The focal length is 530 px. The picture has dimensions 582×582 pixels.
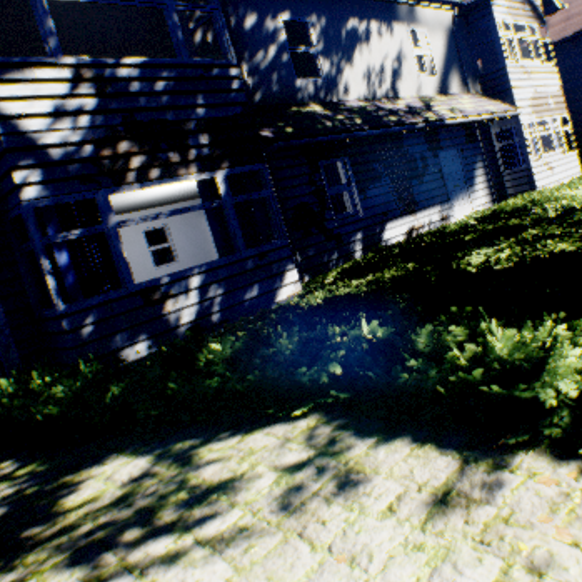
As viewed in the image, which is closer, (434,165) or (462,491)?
(462,491)

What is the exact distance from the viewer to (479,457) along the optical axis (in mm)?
3925

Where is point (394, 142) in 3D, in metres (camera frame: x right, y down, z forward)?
(2.92, -4.17, 14.30)

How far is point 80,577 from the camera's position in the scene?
3.97 metres

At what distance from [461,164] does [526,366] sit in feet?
44.5

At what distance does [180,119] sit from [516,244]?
6.45 metres

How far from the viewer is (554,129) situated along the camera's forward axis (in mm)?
19135

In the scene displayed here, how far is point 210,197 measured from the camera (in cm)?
1002

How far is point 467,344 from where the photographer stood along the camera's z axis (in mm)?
4424

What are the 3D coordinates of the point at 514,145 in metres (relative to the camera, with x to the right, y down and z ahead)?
(7.82, -5.09, 17.28)

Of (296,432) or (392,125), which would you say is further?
(392,125)

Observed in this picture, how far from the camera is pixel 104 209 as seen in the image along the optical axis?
8.41 m

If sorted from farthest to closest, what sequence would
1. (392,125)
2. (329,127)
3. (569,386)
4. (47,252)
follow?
(392,125) → (329,127) → (47,252) → (569,386)

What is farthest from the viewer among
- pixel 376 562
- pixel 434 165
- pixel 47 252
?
pixel 434 165

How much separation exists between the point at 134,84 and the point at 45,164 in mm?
1951

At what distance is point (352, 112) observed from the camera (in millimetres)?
12541

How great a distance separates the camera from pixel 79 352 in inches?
319

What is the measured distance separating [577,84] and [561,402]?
28517 mm

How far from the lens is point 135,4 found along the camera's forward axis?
8939mm

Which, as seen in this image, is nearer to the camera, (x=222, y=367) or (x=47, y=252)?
(x=222, y=367)

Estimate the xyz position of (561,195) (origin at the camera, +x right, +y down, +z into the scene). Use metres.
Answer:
(8.11, -2.86, 14.75)

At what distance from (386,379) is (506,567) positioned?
2.15 m

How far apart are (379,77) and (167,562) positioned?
522 inches
